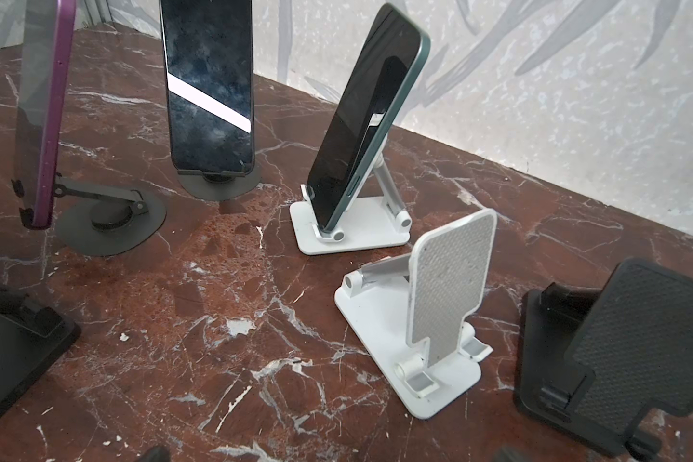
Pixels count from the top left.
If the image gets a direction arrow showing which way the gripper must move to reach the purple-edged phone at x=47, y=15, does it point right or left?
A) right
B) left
B
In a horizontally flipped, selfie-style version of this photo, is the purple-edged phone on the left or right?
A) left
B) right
B
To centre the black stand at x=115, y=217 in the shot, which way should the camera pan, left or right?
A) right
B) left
B
